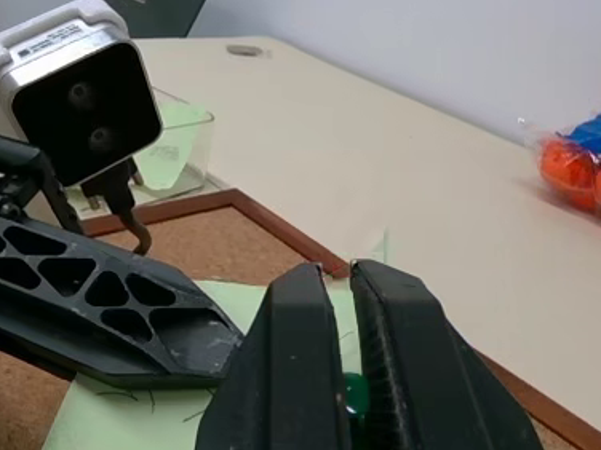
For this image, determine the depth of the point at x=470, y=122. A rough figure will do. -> About 77 centimetres.
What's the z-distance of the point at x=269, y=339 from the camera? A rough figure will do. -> 7 centimetres, roughly.
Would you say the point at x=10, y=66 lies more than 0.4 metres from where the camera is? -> No
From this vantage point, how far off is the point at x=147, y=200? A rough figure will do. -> I'd say 41 centimetres.
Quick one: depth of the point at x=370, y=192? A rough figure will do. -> Close to 51 centimetres.
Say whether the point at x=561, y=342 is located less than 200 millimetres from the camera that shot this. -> No
